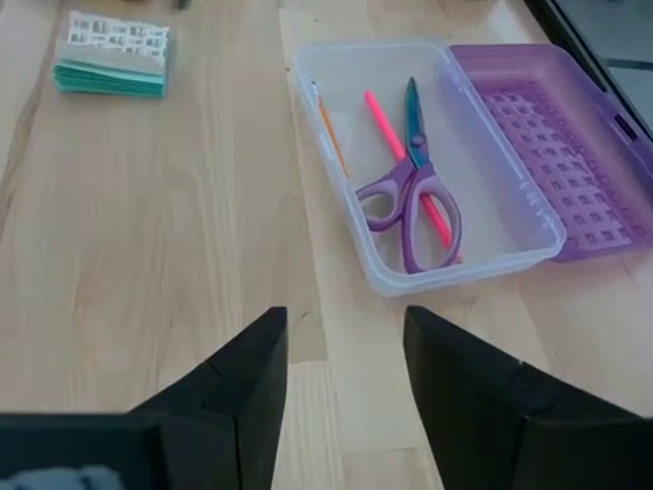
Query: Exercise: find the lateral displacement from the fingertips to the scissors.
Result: right 0.065 m
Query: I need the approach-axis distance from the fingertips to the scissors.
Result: 0.209 m
